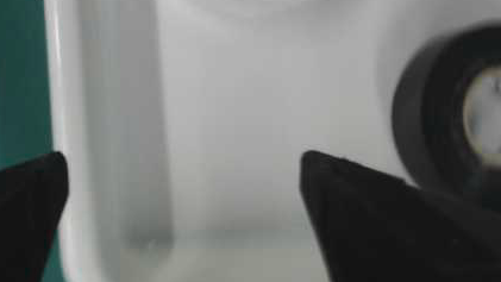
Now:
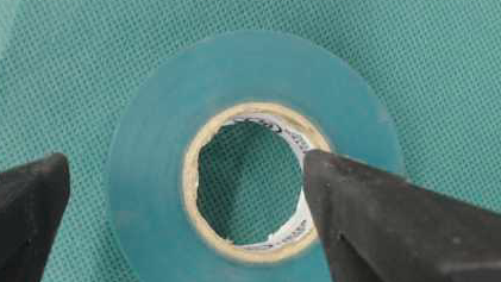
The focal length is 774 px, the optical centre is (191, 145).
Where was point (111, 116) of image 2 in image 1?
out of view
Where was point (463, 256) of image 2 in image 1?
on the gripper
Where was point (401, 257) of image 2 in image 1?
on the gripper
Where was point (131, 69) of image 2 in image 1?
out of view
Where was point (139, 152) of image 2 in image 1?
out of view
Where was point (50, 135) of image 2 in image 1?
out of view
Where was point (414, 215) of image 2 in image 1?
on the gripper
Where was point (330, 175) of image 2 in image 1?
on the gripper
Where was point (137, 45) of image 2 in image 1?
out of view
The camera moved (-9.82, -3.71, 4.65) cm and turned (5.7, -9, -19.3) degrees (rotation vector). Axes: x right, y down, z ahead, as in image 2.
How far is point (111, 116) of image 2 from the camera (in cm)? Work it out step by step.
Same point in image 1: out of view, so can't triangulate
Depth by eye ≈ 19.5 cm
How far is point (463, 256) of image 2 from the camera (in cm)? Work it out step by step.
Same point in image 1: it moves with the camera, so can't triangulate
Depth by eye ≈ 9.2 cm
